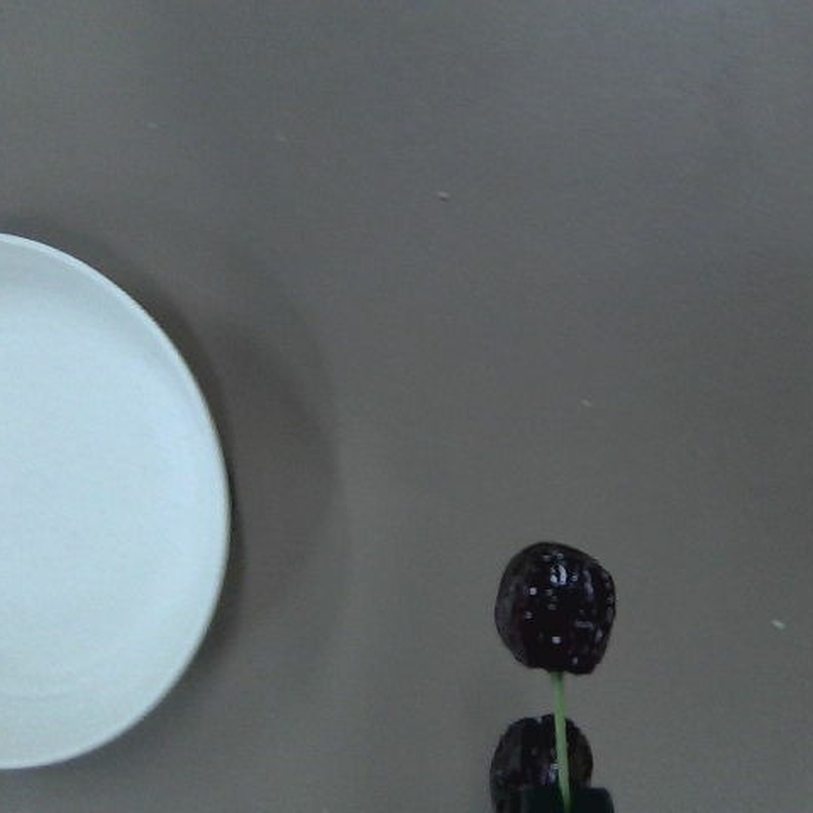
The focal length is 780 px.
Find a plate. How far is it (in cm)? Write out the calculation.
Position in the image: (92, 490)
Edges: (91, 270), (91, 749)
Span in pixels = 749 - 270 = 479 px
Actual span ≈ 17.9 cm
Distance = focal length · actual span / span in pixels = 780 · 17.9 / 479 = 29.1 cm
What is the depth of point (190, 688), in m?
0.313
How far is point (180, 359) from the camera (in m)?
0.279
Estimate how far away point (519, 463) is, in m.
0.293
